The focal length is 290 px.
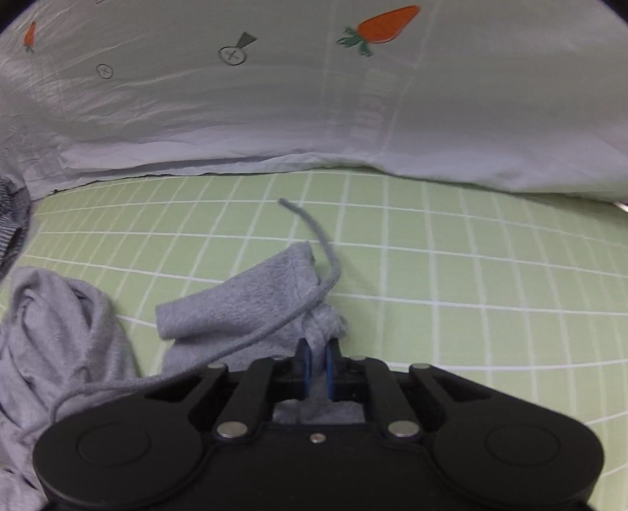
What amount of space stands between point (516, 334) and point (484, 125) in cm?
20.1

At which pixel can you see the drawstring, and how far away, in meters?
(314, 228), 0.247 meters

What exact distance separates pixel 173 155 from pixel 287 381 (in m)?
0.350

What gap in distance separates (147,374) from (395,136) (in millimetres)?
313

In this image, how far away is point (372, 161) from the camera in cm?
29.2

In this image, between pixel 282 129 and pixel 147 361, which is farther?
pixel 282 129

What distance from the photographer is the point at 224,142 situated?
308mm

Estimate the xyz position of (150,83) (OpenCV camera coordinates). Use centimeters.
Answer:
(-20.3, -22.6, 25.3)

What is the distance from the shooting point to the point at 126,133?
31.8 cm

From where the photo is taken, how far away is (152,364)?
182 millimetres

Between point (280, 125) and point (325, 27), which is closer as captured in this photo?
point (325, 27)

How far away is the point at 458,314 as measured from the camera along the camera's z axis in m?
0.193

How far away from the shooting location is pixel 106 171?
0.350m

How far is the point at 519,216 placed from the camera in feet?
0.805

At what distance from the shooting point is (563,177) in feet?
0.744

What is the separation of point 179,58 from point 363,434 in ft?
1.139

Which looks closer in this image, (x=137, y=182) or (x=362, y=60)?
(x=362, y=60)

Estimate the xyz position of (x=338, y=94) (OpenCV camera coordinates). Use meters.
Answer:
(0.018, -0.174, 0.248)
